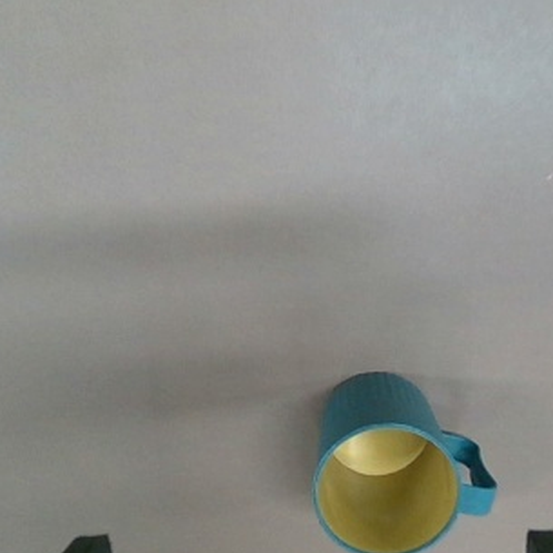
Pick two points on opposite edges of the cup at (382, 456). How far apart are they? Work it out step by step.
Actual size ≈ 11.5 cm
Edges: (338, 384), (434, 542)
Apparent size = √((434 - 338)² + (542 - 384)²) = 185 px
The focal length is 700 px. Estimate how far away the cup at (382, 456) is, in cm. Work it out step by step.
Distance = focal length · actual size / apparent size = 700 · 11.5 / 185 = 43.5 cm
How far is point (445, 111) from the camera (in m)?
0.42
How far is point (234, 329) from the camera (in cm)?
45.0
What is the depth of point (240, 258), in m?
0.44
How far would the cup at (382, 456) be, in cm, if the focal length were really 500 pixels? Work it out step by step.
Distance = focal length · actual size / apparent size = 500 · 11.5 / 185 = 31.1 cm
